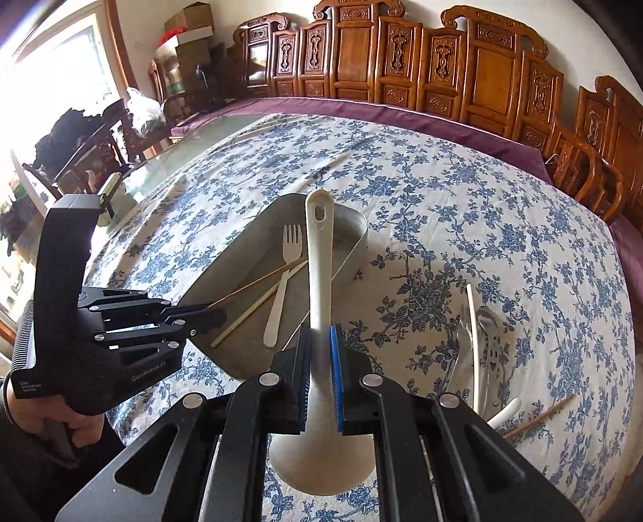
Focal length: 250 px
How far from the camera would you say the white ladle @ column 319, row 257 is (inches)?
4.7
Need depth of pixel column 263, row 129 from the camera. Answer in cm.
59.2
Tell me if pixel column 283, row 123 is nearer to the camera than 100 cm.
Yes
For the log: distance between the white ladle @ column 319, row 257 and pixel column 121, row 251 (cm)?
45.1
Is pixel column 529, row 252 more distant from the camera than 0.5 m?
No
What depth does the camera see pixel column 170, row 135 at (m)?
1.294
